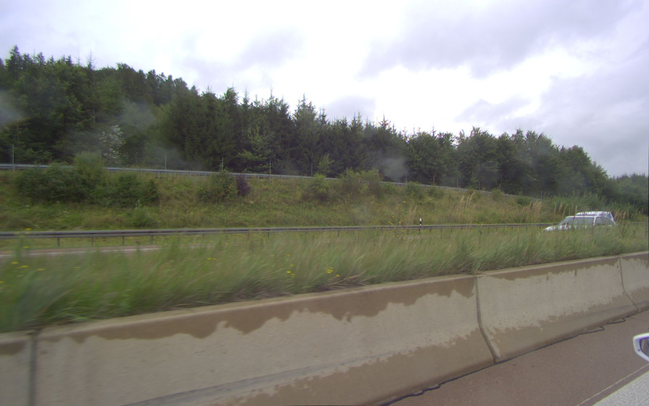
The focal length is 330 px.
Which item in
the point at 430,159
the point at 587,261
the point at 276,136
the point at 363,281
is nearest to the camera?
the point at 363,281

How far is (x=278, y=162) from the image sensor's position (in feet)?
139

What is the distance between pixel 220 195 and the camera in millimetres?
28040

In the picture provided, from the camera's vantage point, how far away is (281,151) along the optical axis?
1730 inches

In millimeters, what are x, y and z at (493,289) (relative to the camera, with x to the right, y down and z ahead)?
(1790, 862, 3575)

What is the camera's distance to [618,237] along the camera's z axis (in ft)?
20.2

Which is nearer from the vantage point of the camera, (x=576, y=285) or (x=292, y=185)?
(x=576, y=285)

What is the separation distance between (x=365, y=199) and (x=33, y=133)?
31.8 meters

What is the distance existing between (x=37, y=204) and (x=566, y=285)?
87.1ft

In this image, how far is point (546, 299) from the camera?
410 cm

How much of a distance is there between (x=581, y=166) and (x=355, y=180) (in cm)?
6295

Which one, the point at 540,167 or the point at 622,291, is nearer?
the point at 622,291

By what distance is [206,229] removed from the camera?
19416 millimetres

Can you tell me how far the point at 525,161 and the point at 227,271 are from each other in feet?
242

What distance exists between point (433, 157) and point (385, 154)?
31.3ft

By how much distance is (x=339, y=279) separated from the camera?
2790 millimetres

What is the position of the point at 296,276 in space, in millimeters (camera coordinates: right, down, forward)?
(-245, 552, 2706)

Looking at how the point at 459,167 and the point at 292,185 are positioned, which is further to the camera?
the point at 459,167

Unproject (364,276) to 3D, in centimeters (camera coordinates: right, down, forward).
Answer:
(34, 61, 298)

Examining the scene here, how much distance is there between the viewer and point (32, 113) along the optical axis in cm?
3124

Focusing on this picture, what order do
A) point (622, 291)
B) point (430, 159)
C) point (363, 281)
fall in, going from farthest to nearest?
point (430, 159) > point (622, 291) > point (363, 281)

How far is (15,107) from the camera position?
28.7 m

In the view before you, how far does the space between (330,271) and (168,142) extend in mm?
39712
